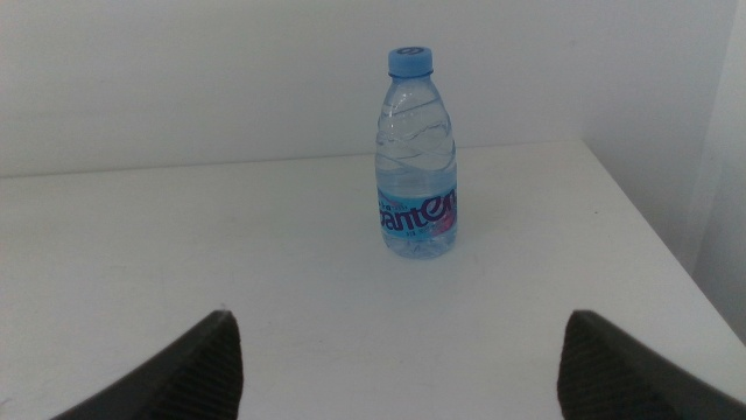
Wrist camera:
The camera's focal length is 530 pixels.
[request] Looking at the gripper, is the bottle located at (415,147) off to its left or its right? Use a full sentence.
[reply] The lateral correction needed for the bottle located at (415,147) is to the right.
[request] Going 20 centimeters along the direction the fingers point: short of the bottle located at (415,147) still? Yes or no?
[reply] Yes
